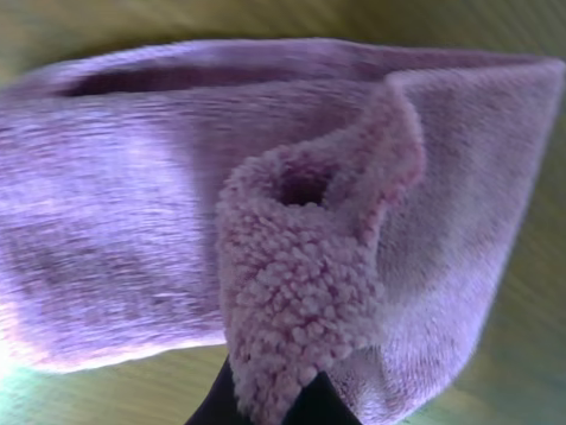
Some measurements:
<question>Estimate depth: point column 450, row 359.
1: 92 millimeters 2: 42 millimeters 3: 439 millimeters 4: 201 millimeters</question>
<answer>4</answer>
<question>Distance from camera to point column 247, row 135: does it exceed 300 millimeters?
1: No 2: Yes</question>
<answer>1</answer>
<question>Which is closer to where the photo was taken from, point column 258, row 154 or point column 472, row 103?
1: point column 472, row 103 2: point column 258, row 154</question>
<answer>2</answer>
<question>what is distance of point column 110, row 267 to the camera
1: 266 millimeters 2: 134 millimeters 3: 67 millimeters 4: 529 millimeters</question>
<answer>2</answer>
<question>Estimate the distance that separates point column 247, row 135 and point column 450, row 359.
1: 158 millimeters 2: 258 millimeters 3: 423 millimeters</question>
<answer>1</answer>
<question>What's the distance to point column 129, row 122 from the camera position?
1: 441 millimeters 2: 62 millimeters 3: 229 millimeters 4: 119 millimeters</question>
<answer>4</answer>
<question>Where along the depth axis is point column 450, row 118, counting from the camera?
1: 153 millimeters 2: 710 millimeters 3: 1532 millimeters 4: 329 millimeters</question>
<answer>1</answer>
